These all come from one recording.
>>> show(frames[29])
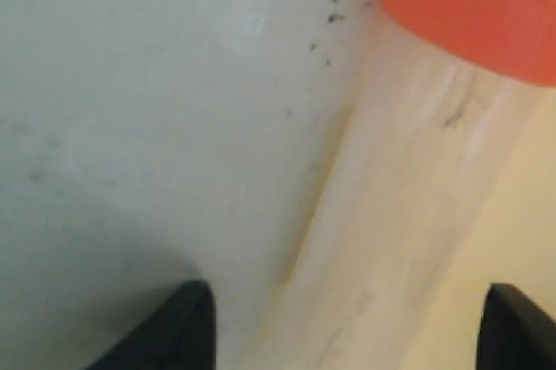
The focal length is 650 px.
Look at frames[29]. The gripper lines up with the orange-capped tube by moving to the right.
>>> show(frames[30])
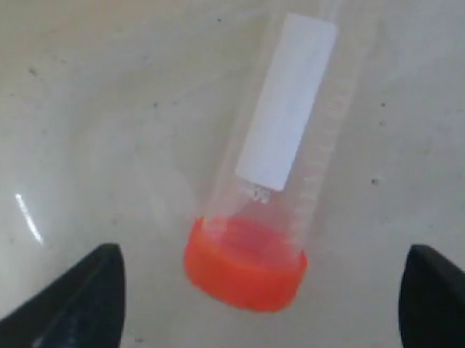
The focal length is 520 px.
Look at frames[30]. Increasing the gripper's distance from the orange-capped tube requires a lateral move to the left.
